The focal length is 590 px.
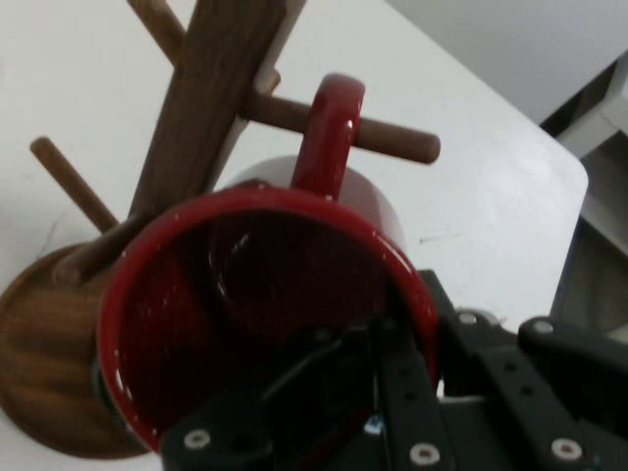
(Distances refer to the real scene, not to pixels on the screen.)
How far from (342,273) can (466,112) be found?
19.40 inches

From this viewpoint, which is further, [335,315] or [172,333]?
[335,315]

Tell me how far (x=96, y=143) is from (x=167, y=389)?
1.013 feet

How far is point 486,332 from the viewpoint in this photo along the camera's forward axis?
0.144 metres

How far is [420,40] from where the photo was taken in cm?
68.7

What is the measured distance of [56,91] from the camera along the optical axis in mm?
453

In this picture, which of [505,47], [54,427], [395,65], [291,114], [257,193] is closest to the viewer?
[257,193]

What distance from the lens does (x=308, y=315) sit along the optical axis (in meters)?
0.232

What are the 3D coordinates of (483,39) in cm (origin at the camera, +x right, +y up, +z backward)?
(29.9, 34.6, -106.0)

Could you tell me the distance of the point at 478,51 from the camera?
108.1 centimetres

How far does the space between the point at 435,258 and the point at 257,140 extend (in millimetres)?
193

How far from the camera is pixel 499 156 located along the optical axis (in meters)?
0.653

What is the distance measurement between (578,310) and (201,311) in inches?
57.02

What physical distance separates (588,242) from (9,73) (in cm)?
152.4

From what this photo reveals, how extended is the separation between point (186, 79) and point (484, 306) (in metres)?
0.426

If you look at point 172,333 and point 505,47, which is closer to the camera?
point 172,333

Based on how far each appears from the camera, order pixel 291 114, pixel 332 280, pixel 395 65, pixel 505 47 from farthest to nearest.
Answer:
pixel 505 47
pixel 395 65
pixel 332 280
pixel 291 114

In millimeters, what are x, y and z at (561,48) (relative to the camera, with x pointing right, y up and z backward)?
(426, 322, -1034)

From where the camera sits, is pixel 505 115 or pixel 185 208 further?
pixel 505 115

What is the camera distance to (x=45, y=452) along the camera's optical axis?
0.345 meters

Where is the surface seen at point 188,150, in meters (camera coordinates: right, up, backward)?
(-0.042, 0.028, -0.200)

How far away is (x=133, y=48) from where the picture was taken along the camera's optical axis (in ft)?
1.646

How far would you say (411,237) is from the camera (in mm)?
544
